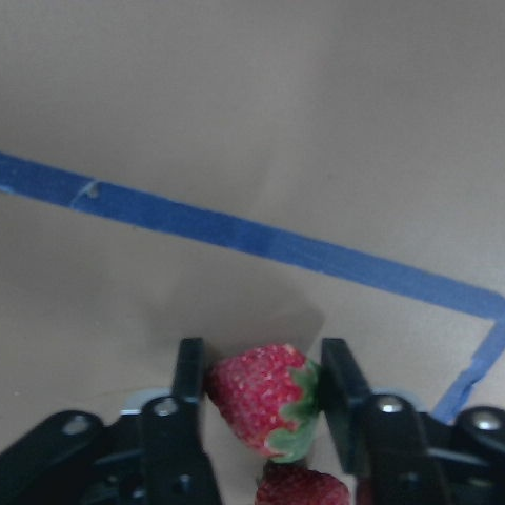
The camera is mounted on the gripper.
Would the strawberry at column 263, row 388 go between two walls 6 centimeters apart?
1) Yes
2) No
1
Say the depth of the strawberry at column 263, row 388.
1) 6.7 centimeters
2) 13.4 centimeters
2
